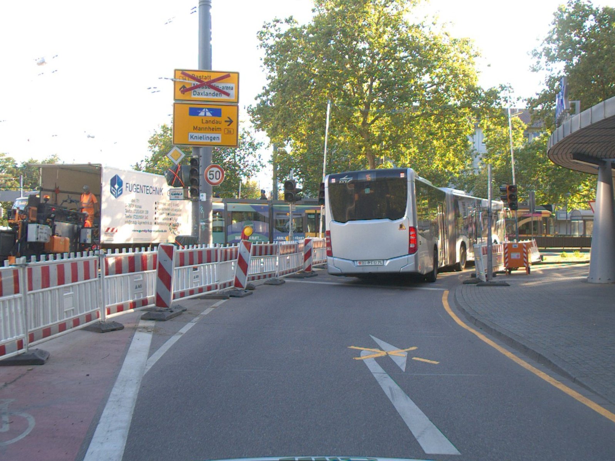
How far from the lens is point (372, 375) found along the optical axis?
669cm

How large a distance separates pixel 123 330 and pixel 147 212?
14770 millimetres

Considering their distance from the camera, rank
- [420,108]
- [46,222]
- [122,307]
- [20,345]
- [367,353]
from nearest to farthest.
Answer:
1. [20,345]
2. [367,353]
3. [122,307]
4. [46,222]
5. [420,108]

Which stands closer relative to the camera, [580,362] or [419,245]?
[580,362]

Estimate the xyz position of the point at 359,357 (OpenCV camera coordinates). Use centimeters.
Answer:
(64, 147, 758)

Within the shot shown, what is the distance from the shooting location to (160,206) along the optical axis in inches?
945

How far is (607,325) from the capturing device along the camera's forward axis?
31.1 feet

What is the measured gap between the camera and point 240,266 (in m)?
13.9

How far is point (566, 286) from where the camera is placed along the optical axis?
618 inches

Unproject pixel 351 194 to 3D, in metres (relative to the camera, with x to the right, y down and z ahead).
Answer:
(1.17, -0.89, 16.36)

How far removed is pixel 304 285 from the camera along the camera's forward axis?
16874 millimetres

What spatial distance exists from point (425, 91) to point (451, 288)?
49.1 feet

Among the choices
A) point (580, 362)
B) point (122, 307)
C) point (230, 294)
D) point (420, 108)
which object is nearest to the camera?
point (580, 362)

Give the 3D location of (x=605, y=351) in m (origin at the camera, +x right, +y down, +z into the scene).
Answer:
(3.62, 1.40, 7.63)

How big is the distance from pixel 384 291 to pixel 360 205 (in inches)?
86.7

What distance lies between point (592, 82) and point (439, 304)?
21378mm

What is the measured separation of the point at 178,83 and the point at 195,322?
9.90 meters

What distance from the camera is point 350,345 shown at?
8316 mm

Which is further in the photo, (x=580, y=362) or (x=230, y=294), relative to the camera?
(x=230, y=294)

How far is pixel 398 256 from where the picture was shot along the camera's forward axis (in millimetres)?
15959

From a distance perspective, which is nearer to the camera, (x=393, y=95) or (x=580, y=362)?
(x=580, y=362)

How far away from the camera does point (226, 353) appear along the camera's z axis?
7.54 meters

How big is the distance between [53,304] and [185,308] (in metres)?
3.54
